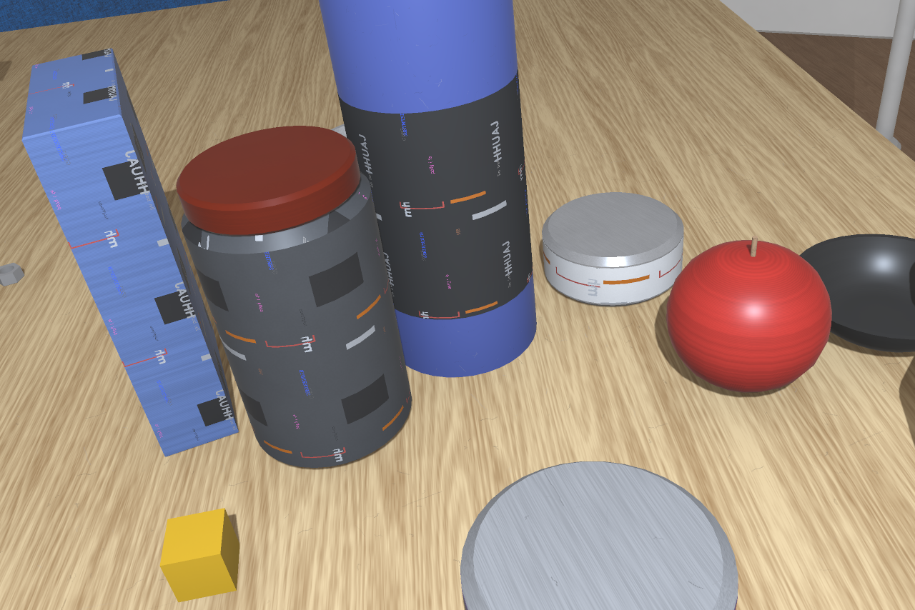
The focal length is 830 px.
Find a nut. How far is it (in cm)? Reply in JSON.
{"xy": [11, 274], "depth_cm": 59.4}
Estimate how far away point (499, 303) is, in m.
0.438
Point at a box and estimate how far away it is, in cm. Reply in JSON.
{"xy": [127, 245], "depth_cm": 36.7}
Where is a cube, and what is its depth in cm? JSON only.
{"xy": [200, 555], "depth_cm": 34.7}
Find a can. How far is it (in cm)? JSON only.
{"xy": [612, 248], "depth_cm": 48.1}
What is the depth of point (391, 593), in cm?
35.0
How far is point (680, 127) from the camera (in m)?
0.681
